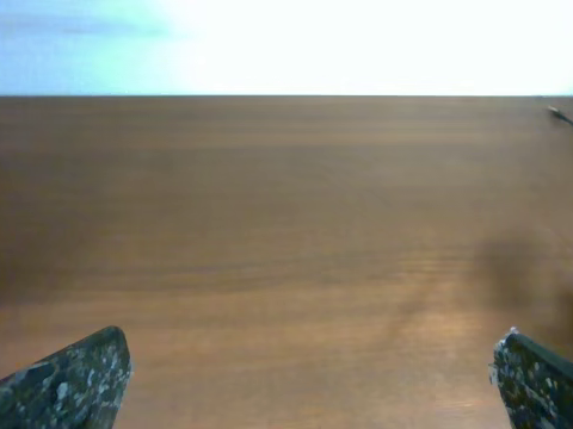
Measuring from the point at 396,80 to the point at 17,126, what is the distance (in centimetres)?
69.3

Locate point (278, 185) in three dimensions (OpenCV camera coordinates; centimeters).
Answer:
(-1.1, -4.7, 62.9)

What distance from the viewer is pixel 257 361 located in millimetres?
460

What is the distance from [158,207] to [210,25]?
1.059 ft

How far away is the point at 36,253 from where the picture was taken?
0.55 m

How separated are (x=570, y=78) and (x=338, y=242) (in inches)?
26.02

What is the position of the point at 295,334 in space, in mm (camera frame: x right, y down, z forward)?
(12, 148, 480)

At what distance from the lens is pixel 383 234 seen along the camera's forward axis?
573mm

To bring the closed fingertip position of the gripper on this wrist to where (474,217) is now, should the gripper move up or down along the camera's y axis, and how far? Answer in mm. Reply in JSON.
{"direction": "up", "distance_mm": 29}

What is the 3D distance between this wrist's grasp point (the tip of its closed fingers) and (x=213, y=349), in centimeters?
40.6

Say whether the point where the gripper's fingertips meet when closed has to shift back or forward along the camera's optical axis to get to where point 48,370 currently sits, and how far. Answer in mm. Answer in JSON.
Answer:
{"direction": "back", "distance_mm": 22}

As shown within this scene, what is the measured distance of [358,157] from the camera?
2.204 ft

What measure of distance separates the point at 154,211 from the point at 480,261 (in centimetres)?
48.7

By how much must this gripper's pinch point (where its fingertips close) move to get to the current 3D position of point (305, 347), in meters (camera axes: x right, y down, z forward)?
(0.015, 0.128, 0.375)

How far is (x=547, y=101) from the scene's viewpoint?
2.594 ft

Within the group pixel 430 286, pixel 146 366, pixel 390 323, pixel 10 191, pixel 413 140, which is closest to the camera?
pixel 146 366

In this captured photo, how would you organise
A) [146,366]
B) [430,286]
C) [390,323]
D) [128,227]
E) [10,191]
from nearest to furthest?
1. [146,366]
2. [390,323]
3. [430,286]
4. [128,227]
5. [10,191]

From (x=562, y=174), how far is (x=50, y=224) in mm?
843

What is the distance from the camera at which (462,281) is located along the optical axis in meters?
0.52

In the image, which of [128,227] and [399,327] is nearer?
[399,327]

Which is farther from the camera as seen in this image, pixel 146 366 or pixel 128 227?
pixel 128 227

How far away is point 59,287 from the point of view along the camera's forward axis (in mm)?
517

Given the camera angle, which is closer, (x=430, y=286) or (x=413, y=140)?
(x=430, y=286)

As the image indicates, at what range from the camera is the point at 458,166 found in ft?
2.18

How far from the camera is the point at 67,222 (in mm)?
579

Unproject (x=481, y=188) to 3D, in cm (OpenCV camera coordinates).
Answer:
(33.4, -4.4, 63.3)

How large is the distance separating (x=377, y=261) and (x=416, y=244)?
68mm
